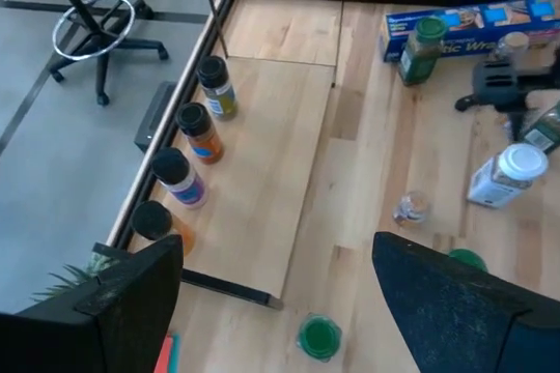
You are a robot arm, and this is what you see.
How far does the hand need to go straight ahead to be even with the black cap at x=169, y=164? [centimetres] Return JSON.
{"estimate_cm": 30.5}
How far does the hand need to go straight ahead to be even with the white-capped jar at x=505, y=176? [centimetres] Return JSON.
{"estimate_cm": 29.0}
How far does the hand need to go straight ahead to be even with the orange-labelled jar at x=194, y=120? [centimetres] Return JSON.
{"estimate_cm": 35.1}
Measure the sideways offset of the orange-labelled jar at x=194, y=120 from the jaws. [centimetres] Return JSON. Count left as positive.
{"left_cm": 7.7}
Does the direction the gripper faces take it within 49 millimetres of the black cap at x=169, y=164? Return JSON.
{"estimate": false}
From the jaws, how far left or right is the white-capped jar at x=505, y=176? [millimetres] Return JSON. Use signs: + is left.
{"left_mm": -308}
